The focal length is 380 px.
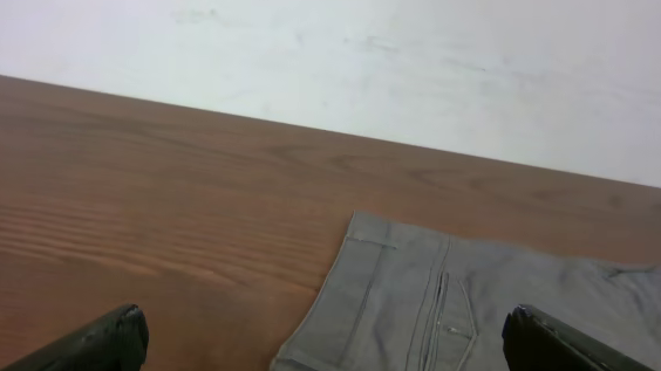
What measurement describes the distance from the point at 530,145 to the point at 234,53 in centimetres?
48.5

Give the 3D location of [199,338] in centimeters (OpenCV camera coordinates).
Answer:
(-9.1, 10.7, 26.2)

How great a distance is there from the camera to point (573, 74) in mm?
566

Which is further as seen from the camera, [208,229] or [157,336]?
[208,229]

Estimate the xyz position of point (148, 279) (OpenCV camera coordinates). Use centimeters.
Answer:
(-14.3, 7.4, 29.5)

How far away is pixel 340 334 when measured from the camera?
28.7cm

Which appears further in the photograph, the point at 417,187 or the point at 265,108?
the point at 265,108

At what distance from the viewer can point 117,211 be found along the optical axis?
0.353m

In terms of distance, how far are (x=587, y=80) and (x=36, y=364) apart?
697 millimetres

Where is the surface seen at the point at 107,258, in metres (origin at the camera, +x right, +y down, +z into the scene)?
(-0.181, 0.059, 0.304)

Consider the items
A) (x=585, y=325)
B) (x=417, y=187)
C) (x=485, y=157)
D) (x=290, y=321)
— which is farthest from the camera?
(x=485, y=157)

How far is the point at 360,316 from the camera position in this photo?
0.305 meters

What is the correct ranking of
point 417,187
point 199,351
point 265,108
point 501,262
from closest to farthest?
point 199,351, point 501,262, point 417,187, point 265,108

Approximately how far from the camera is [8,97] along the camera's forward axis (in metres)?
0.494

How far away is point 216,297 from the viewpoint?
29.3 centimetres

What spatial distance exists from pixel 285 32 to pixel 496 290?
0.409 meters

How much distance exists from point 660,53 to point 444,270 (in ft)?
1.635

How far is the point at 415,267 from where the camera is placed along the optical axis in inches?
14.52

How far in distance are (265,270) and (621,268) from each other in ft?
1.341

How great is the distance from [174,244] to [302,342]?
0.145 meters

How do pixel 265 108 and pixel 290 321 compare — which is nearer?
pixel 290 321

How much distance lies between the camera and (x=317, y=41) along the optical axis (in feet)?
1.720

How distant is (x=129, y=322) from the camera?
86 mm
